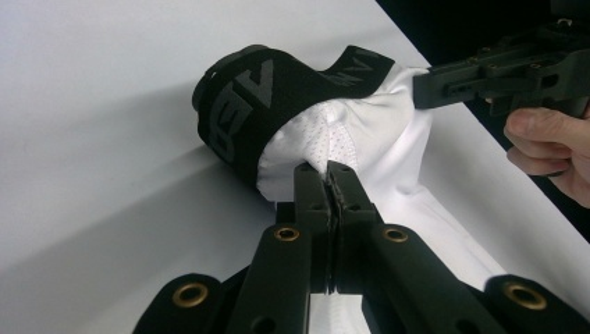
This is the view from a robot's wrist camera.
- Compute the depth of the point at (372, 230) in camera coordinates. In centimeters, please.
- 7.4 centimetres
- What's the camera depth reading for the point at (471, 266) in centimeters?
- 24.0 centimetres
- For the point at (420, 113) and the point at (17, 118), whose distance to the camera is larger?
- The point at (420, 113)
